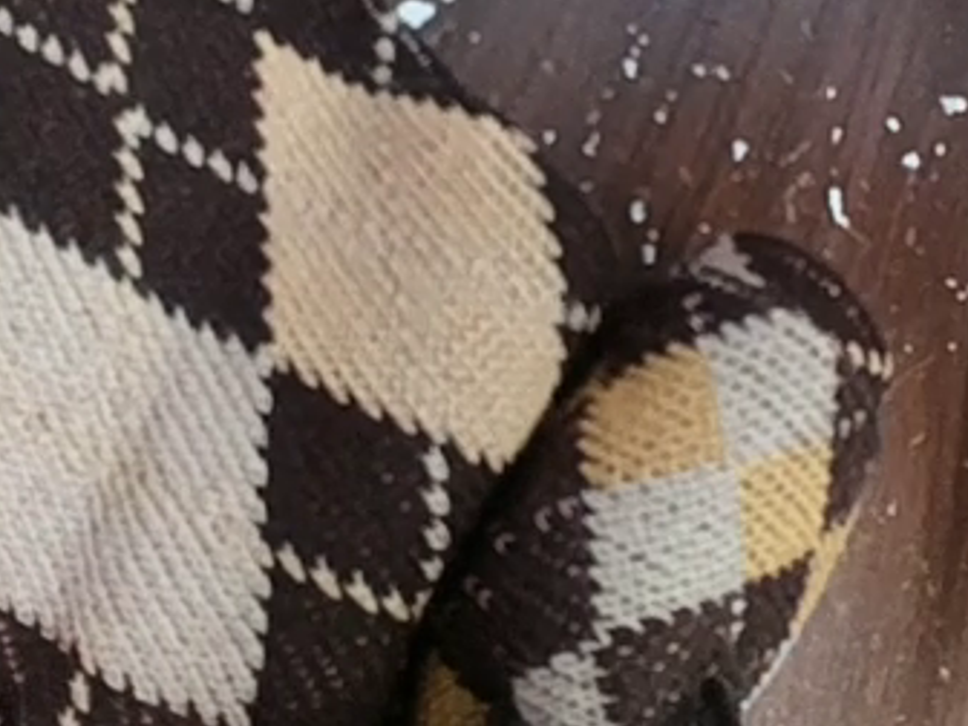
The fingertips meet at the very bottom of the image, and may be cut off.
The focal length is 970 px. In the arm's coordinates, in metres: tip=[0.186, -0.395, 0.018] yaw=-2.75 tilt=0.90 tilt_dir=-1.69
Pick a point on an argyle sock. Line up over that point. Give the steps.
Argyle sock: at (200, 309)
Where the gripper would land: (609, 723)
Gap right in the picture ≈ -0.044 m
Gap up in the picture ≈ 0.041 m
Picture right, in the arm's axes = (cos(yaw), sin(yaw)) = (cos(-2.75), sin(-2.75)) = (-0.924, -0.382)
Picture up, in the arm's axes = (-sin(yaw), cos(yaw)) = (0.382, -0.924)
Move = gap right × picture right + gap up × picture up = -0.044 × (-0.924, -0.382) + 0.041 × (0.382, -0.924) = (0.056, -0.021) m
Target = tip + move = (0.186, -0.395) + (0.056, -0.021) = (0.242, -0.416) m
Distance to move = √(0.056² + (-0.021)²) = 0.060 m
Lined up before moving (within 0.02 m)? 0.060 ≥ 0.02, so no
